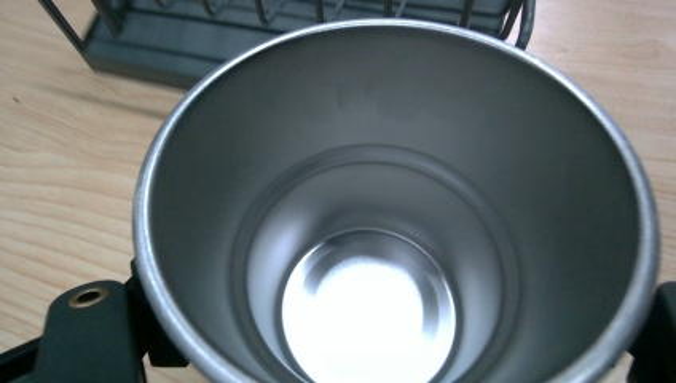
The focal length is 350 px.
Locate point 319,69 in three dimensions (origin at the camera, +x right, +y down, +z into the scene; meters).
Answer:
(-0.004, -0.027, 0.077)

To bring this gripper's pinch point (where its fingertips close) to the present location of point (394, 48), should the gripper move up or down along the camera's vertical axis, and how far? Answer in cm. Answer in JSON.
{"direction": "up", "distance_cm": 3.7}

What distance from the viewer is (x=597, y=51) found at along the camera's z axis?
197mm

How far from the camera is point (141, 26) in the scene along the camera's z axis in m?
0.199

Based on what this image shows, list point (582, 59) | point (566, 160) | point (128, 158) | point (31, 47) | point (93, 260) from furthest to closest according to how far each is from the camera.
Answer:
point (31, 47) > point (582, 59) > point (128, 158) > point (93, 260) > point (566, 160)

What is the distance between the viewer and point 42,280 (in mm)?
143

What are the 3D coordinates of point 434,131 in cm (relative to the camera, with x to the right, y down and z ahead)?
(2.3, -1.4, 8.3)

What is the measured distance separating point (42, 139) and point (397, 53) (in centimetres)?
20.4

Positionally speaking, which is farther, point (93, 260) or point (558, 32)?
point (558, 32)

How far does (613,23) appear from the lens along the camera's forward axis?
21.0 cm

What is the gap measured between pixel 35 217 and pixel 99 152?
0.135 ft

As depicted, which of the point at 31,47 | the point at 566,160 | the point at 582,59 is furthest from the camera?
the point at 31,47

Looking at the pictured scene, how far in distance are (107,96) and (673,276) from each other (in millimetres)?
283

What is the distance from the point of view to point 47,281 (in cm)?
14.2

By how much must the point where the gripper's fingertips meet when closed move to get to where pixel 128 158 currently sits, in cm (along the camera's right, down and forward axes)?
(-11.5, -2.3, 6.2)

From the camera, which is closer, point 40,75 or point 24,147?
point 24,147

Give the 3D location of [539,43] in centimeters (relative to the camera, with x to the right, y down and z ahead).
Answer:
(12.0, -8.7, 20.4)

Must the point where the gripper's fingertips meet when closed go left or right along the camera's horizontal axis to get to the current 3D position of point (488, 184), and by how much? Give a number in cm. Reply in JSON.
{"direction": "right", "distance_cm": 2.6}

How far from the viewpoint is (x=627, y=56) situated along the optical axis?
194 millimetres

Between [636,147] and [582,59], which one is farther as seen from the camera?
[582,59]

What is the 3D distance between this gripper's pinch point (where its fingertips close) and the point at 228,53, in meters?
0.127

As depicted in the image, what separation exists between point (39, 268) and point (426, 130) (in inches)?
6.56

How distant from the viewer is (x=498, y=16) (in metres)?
0.168

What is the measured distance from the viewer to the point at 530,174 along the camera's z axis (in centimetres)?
7.0

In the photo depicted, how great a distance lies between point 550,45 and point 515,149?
0.176m

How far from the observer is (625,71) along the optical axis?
0.188 meters

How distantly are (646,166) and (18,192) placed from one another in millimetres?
295
